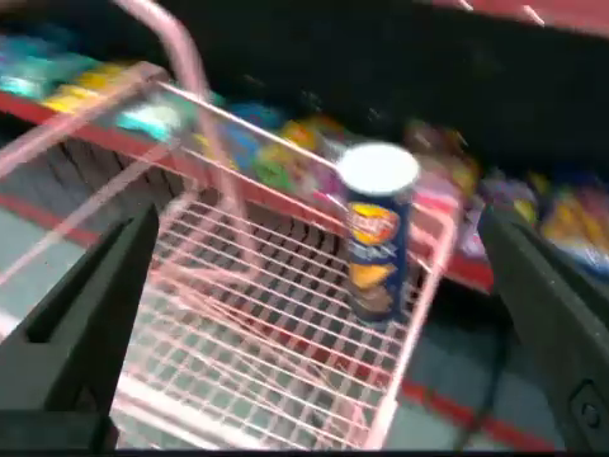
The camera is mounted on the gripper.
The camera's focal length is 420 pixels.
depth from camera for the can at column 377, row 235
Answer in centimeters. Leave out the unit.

40.3

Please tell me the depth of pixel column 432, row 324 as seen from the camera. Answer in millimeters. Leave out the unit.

1057

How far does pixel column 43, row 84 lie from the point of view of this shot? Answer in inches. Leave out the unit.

39.7

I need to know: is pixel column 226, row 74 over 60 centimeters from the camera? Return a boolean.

True

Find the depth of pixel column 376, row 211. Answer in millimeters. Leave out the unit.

385

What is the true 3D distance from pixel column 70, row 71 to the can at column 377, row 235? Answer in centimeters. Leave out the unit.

101.9

